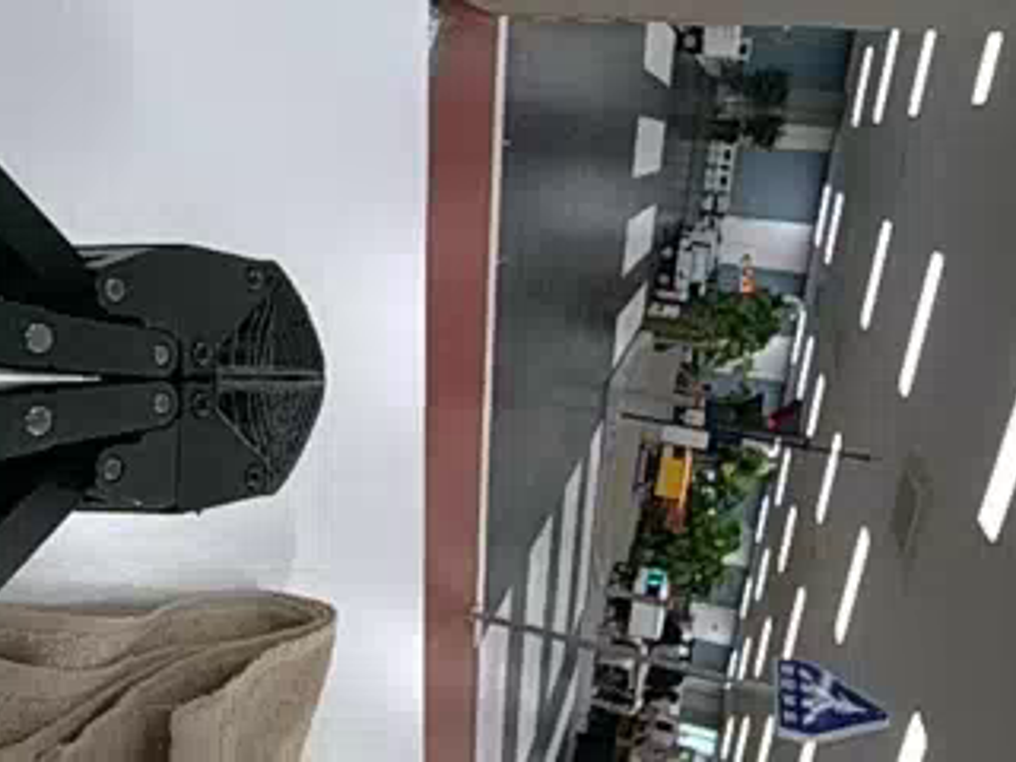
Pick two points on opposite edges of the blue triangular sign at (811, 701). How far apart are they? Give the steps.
Real span ≈ 43.1 cm
Endpoints: (779, 701), (871, 701)
Apparent span = 871 − 779 = 92 px
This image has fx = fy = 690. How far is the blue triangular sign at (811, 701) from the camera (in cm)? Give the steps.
Distance from the camera = focal length × real span / apparent span = 690 × 43.1 / 92 = 323.2 cm
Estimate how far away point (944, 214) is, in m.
5.894
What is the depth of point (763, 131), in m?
12.771
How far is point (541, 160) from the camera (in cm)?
370.7
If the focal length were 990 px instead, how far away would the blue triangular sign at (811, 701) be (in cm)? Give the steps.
Distance from the camera = focal length × real span / apparent span = 990 × 43.1 / 92 = 463.8 cm
